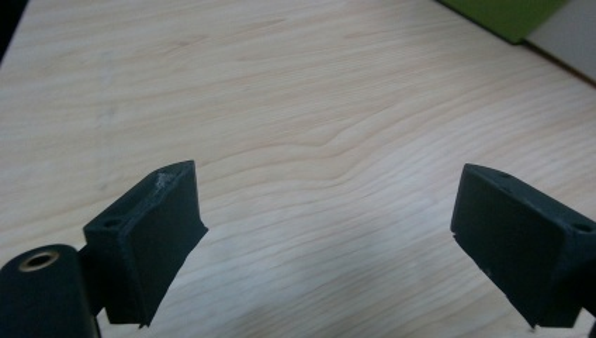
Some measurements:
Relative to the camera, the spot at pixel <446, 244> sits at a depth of 13.7 cm.
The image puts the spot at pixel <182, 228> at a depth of 8.3 cm.
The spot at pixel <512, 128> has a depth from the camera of 18.1 cm.
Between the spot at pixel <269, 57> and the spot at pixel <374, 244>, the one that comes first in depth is the spot at pixel <374, 244>.
